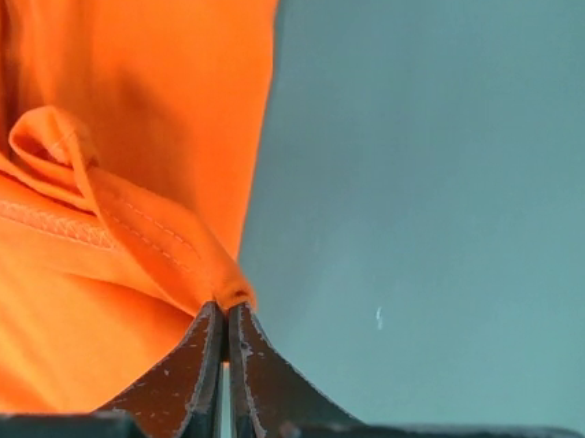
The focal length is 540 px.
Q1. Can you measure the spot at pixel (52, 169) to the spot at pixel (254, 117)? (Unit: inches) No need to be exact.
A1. Close to 3 inches.

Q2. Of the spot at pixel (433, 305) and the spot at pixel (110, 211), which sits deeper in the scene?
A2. I think the spot at pixel (433, 305).

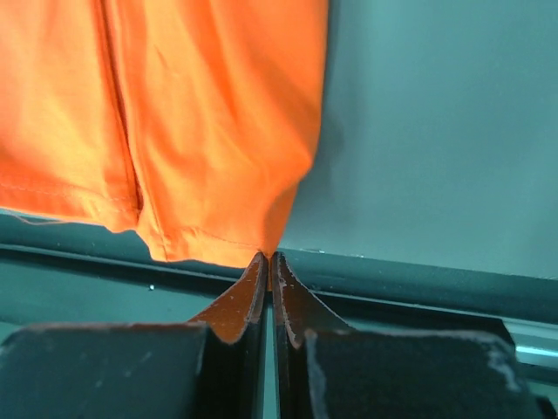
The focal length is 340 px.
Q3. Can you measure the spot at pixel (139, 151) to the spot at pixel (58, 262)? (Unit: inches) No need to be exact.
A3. Close to 6 inches.

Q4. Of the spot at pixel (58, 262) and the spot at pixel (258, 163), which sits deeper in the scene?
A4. I think the spot at pixel (58, 262).

